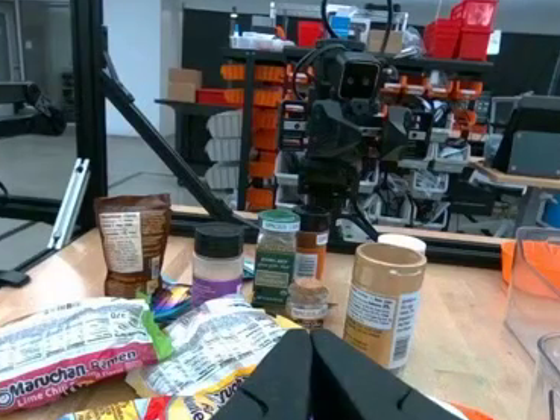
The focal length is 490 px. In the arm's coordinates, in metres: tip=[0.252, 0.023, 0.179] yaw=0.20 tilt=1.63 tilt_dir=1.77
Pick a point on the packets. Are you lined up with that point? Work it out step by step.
Packets: pixel (75, 360)
Going straight down, the gripper lands: below the picture
Offset right in the picture: about -0.132 m
Offset up in the picture: about 0.219 m
Picture right, in the arm's axes = (cos(yaw), sin(yaw)) = (cos(0.20), sin(0.20)) = (0.980, 0.199)
Picture up, in the arm's axes = (-sin(yaw), cos(yaw)) = (-0.199, 0.980)
Move = offset right * picture right + offset up * picture up = -0.132 * (0.980, 0.199) + 0.219 * (-0.199, 0.980) = (-0.173, 0.188) m
New position = tip + move = (0.252, 0.023) + (-0.173, 0.188) = (0.079, 0.211) m
Length of the move = sqrt((-0.173)^2 + 0.188^2) = 0.255 m
Lined up (within 0.02 m)? 0.255 >= 0.02, so no
